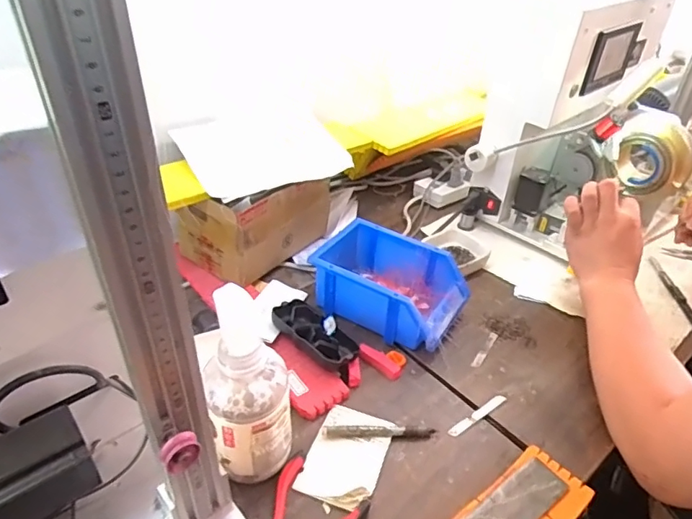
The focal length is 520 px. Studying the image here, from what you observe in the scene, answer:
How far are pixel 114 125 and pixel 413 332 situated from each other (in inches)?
17.47

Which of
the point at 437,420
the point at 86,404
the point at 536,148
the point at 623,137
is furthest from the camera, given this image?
the point at 536,148

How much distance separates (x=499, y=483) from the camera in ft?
1.601

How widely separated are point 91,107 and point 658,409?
0.515m

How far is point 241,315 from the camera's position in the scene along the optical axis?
1.400 ft

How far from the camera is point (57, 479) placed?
0.370 metres

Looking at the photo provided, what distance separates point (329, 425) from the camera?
53.8 centimetres

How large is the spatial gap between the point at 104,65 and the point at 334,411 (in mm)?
423

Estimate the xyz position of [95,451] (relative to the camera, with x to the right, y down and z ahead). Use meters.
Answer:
(-0.233, 0.178, 0.482)

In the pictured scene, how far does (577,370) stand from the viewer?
2.015 ft

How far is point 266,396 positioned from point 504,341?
0.349 metres

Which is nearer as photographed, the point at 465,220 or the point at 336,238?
the point at 336,238

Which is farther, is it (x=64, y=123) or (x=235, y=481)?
(x=235, y=481)

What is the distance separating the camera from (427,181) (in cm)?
94.6

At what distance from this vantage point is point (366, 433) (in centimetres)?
52.8

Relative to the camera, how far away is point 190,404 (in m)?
0.359

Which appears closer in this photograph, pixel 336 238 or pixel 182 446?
pixel 182 446

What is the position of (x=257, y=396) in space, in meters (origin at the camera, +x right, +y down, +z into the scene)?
(-0.071, 0.110, 0.418)

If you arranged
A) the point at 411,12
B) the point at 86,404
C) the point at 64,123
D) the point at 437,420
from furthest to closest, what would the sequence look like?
the point at 411,12, the point at 437,420, the point at 86,404, the point at 64,123

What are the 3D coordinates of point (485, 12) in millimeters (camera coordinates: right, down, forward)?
(287, -508, 1069)

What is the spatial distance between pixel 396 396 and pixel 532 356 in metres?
0.184

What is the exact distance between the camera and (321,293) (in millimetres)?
662
